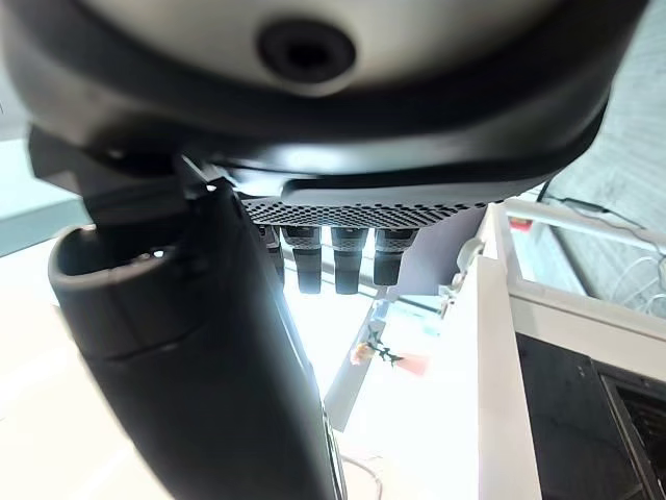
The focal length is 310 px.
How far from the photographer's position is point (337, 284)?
192 millimetres

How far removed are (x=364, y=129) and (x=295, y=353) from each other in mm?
48

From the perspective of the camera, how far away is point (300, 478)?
7.0 cm

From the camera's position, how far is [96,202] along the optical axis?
50mm

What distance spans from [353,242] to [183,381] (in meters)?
0.12

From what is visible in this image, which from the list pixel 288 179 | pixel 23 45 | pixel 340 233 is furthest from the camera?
pixel 340 233

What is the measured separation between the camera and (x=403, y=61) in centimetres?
4.1

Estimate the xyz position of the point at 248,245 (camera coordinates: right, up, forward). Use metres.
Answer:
(-0.016, 0.003, 0.061)

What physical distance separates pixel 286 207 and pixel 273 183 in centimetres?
1.9

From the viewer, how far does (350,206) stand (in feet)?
0.27

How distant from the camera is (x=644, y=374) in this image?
32.4 centimetres

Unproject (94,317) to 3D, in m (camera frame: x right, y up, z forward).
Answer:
(-0.036, -0.008, 0.048)

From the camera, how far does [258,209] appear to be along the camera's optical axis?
83 millimetres

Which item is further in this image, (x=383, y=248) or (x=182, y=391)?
(x=383, y=248)

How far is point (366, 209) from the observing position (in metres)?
0.08

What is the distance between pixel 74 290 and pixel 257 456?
0.04 metres

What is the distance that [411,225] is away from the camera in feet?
0.33

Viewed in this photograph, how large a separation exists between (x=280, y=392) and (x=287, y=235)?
3.71 inches

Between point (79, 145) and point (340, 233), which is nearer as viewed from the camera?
point (79, 145)

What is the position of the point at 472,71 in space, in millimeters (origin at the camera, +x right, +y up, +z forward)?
(19, 26, 42)

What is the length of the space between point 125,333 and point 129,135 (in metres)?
0.03

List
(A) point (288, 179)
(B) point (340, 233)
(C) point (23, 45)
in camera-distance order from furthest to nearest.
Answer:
(B) point (340, 233)
(A) point (288, 179)
(C) point (23, 45)
